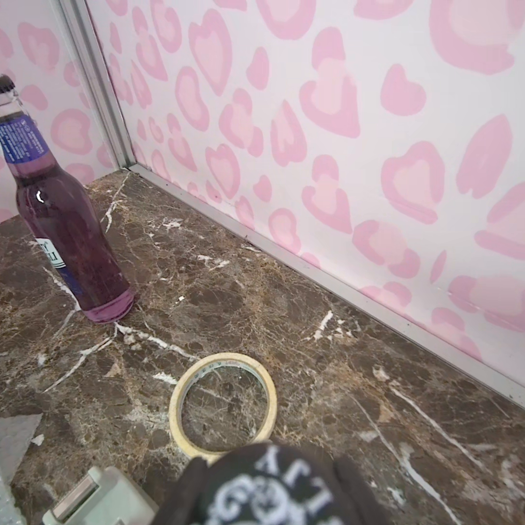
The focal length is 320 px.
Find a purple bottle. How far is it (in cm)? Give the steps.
Position in the image: (68, 224)
Edge pixels: (20, 213), (76, 179)
Size in the image = √((76 − 20)² + (213 − 179)²) = 66 px
Physical size ≈ 5.1 cm
Depth = focal length × physical size ÷ size in the image = 320 × 5.1 ÷ 66 = 24.7 cm
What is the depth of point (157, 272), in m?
0.402
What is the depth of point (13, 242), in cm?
46.0
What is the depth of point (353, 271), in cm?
38.1
